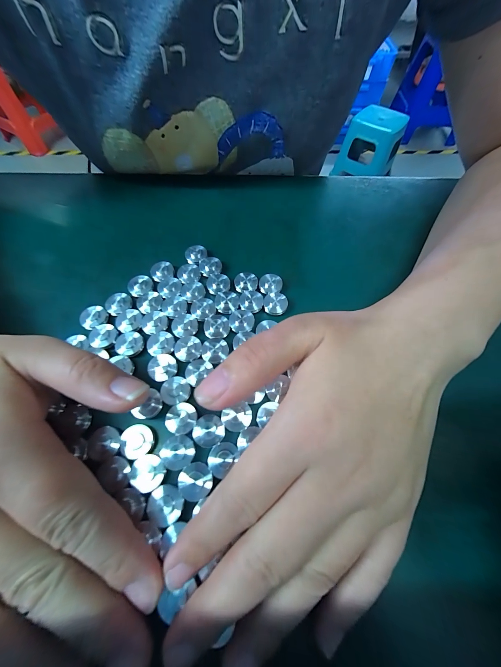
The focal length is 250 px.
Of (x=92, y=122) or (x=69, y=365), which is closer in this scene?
(x=69, y=365)

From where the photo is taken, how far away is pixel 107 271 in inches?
6.71

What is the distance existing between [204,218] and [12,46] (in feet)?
0.424

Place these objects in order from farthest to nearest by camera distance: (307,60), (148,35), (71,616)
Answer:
(307,60) → (148,35) → (71,616)

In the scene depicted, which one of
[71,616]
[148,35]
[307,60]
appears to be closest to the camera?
[71,616]

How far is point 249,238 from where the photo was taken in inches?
7.48

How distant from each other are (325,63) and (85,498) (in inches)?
10.03

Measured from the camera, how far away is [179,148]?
0.605 ft

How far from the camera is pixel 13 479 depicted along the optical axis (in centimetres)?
8.0

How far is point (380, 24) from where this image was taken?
0.462 ft

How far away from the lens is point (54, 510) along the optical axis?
0.082 meters

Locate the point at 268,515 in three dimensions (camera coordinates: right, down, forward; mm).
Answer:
(6, 63, 85)

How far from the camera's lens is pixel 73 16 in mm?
124

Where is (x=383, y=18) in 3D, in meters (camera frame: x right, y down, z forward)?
(0.074, -0.176, 0.138)

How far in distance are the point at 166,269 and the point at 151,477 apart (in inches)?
4.74

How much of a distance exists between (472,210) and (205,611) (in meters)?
0.220

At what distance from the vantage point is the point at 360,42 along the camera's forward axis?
14.6 centimetres

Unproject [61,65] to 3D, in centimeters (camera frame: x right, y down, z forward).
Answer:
(-10.7, -15.2, 14.0)

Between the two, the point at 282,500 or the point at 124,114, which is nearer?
the point at 282,500

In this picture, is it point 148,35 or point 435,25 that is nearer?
point 148,35

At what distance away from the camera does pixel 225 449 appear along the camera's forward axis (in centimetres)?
11.8

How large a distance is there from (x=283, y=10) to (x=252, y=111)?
44 millimetres

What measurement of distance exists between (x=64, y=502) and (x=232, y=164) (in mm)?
238
